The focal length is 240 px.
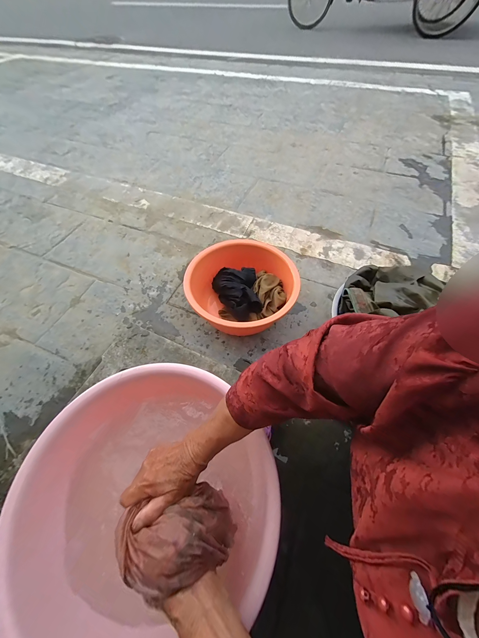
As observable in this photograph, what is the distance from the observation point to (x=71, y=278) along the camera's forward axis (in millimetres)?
928

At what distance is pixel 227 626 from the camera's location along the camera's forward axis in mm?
260

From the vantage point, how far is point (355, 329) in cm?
25.9

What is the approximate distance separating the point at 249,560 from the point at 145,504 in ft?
0.73

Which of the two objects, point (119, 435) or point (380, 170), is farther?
point (380, 170)

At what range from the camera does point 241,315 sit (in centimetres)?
76.6

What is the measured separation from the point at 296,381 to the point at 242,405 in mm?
86

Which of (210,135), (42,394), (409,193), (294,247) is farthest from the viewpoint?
(210,135)

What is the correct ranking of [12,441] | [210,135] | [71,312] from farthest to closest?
[210,135]
[71,312]
[12,441]

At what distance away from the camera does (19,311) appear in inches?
33.37

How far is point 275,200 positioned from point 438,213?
774mm

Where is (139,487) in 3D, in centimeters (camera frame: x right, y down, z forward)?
(-13.6, 22.9, 32.5)

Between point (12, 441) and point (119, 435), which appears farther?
point (12, 441)

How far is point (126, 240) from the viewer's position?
41.18 inches

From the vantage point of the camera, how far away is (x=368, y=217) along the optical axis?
3.630ft

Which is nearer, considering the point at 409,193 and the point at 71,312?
the point at 71,312

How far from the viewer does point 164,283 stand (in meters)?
0.90

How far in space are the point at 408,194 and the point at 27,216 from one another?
74.83 inches

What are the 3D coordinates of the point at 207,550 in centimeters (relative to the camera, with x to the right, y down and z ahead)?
(-3.9, 28.1, 28.9)

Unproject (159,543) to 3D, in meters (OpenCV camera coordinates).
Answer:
(-0.095, 0.266, 0.283)

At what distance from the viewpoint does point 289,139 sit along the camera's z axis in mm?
1591

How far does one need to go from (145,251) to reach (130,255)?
0.209 feet
